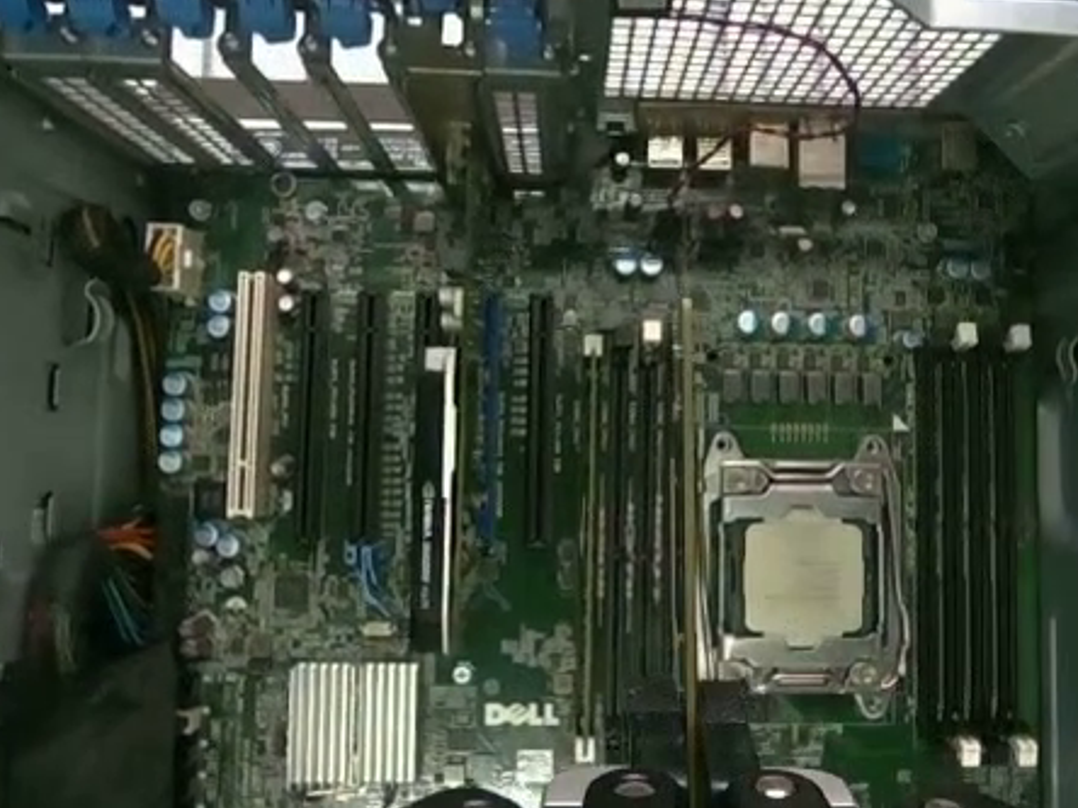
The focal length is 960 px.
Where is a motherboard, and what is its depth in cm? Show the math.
Position in the image: (518, 462)
Endpoints: (183, 539), (1031, 463)
Apparent size = √((1031 - 183)² + (539 - 463)²) = 851 px
Actual size ≈ 31.0 cm
Depth = focal length · actual size / apparent size = 960 · 31.0 / 851 = 35.0 cm
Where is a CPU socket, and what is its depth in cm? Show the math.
Position in the image: (804, 615)
Endpoints: (804, 462), (808, 693)
Apparent size = √((808 - 804)² + (693 - 462)²) = 231 px
Actual size ≈ 8.2 cm
Depth = focal length · actual size / apparent size = 960 · 8.2 / 231 = 34.1 cm
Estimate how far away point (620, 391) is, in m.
0.351
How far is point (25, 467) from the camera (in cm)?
27.2
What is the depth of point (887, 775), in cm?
34.8
